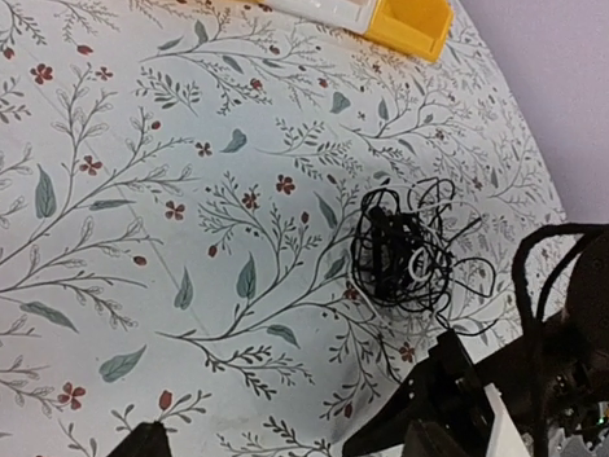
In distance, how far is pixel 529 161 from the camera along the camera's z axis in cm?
62.6

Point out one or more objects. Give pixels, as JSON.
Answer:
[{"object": "cables", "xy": [404, 256]}]

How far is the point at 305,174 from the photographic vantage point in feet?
1.155

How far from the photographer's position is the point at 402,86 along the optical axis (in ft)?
1.588

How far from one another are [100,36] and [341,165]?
22.5 cm

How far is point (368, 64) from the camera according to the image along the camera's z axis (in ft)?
1.514

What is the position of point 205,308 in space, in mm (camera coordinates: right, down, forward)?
(-61, 50, 267)

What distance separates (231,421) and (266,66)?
28.7 centimetres

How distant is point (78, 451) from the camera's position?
0.195 metres

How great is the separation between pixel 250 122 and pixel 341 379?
8.14 inches

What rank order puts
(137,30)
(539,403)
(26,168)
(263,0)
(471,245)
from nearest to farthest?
1. (539,403)
2. (26,168)
3. (137,30)
4. (263,0)
5. (471,245)

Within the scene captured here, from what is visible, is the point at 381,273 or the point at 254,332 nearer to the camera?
the point at 254,332

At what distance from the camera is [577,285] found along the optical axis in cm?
17.3

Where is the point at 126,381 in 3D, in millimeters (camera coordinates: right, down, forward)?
(-99, 86, 224)

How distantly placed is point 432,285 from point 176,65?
0.290 m

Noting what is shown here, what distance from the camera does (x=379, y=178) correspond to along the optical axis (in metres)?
0.401

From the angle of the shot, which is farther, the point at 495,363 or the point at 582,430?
the point at 582,430

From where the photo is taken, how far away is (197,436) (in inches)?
9.26
